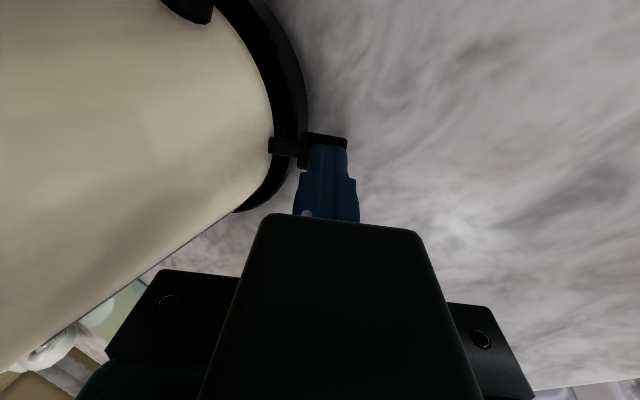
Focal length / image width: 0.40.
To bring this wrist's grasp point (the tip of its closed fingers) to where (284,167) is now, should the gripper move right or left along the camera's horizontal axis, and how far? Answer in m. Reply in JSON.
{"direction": "left", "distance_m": 0.031}

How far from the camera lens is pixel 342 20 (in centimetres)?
15.5

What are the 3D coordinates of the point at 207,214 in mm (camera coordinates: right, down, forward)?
(-60, 8, 143)

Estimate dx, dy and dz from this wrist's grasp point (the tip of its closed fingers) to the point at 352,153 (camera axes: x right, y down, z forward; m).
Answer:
(0.019, -0.008, 0.029)

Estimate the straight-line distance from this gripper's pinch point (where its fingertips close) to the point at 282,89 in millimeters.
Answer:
52

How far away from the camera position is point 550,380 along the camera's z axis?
9.81 inches

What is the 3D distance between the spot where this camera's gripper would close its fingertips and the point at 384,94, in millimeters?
54

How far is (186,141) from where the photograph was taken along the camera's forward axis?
11.2 cm

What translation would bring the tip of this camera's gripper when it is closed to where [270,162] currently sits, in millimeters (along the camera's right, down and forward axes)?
(-39, 1, 17)

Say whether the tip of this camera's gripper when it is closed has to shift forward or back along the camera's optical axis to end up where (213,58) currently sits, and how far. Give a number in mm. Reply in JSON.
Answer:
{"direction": "back", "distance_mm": 40}

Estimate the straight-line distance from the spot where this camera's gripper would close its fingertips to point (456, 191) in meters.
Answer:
0.09

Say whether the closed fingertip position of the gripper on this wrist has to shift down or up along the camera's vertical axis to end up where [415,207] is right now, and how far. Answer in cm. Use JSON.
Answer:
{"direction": "down", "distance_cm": 3.2}

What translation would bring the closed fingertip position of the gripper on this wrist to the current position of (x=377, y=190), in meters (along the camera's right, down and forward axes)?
(0.039, 0.019, 0.038)

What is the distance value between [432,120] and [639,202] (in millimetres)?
126

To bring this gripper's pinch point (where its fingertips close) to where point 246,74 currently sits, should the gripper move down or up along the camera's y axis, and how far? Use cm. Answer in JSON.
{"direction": "up", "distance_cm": 4.1}

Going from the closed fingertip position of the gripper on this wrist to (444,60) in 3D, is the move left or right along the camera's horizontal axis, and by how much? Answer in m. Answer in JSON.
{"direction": "right", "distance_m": 0.065}

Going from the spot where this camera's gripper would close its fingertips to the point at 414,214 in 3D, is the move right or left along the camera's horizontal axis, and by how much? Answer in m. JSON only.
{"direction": "right", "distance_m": 0.068}

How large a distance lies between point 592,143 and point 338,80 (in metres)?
0.15

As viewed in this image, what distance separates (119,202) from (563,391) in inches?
66.53

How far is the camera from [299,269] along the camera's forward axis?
4.0cm
